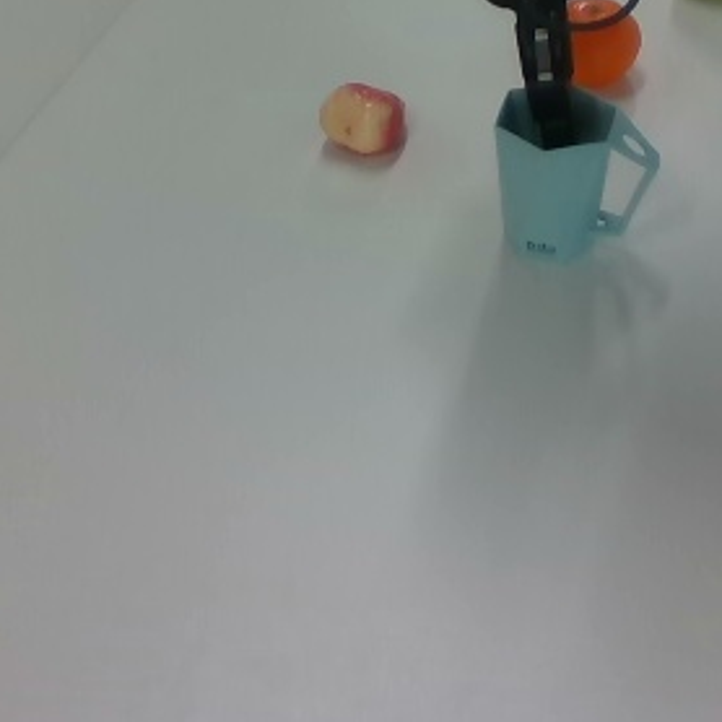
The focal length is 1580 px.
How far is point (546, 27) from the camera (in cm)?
101.9
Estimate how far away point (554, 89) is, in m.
1.022
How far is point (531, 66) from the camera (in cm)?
106.8
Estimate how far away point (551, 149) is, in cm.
109.7
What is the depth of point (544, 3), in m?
1.010
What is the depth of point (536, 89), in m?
1.018
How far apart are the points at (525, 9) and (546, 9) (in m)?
0.013
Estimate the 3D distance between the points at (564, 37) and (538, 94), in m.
0.046
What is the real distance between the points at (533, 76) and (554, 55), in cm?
2.9
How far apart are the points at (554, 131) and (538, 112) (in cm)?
3.9
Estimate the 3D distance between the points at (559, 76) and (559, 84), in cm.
0.5
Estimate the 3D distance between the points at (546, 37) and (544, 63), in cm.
1.8
